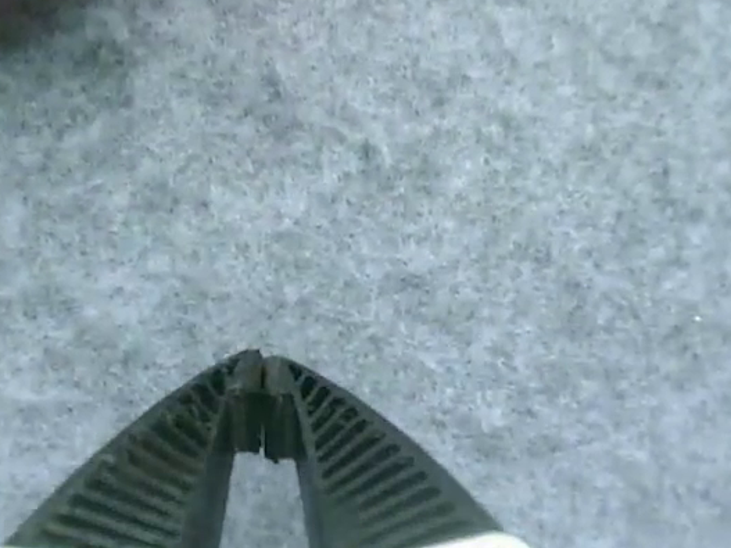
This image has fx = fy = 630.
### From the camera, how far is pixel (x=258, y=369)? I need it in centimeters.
Roughly 11.9 centimeters from the viewpoint.

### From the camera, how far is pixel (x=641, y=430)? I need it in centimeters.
Roughly 13.5 centimeters from the viewpoint.

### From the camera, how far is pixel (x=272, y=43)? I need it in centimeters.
Roughly 14.8 centimeters from the viewpoint.

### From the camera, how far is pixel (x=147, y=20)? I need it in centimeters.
Roughly 15.0 centimeters from the viewpoint.

